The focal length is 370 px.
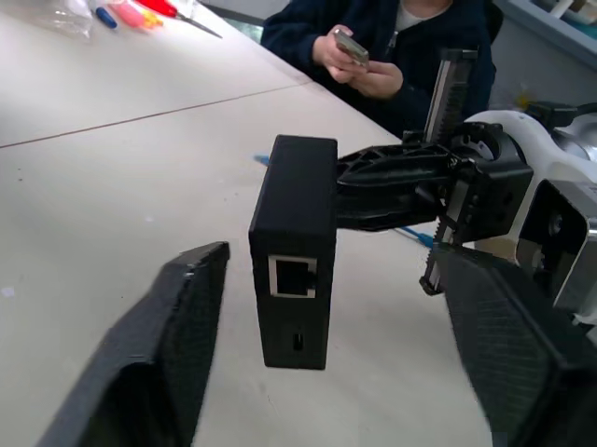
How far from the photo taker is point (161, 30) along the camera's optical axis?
485mm

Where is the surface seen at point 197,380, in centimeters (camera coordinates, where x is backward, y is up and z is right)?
(-7.4, -3.1, -2.1)

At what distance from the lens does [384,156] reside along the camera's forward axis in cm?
14.9

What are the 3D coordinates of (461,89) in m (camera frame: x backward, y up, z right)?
(-0.158, 0.060, 0.070)

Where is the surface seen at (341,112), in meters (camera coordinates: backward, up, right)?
(-0.639, 0.200, 0.075)

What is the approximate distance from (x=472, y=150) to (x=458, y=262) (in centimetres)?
8.9

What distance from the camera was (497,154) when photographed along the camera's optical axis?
150 millimetres

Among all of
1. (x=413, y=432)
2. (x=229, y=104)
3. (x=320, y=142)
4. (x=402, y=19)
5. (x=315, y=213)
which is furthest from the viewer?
(x=402, y=19)

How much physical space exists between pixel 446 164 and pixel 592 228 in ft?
0.216

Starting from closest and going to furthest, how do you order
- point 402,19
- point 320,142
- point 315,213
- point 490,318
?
point 490,318 → point 315,213 → point 320,142 → point 402,19

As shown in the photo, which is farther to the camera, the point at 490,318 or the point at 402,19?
the point at 402,19

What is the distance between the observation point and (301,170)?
0.114 metres

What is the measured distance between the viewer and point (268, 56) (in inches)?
26.11

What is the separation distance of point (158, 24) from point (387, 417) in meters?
0.536

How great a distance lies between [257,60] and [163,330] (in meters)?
0.620

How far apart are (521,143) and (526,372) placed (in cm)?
12.7

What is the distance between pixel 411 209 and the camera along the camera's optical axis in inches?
6.31

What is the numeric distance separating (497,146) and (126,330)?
0.153 meters

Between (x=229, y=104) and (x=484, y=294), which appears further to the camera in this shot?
(x=229, y=104)

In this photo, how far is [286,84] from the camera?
23.38 inches

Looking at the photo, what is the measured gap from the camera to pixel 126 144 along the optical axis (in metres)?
0.276

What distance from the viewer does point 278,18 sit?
79.0 centimetres

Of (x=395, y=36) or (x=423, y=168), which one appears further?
(x=395, y=36)
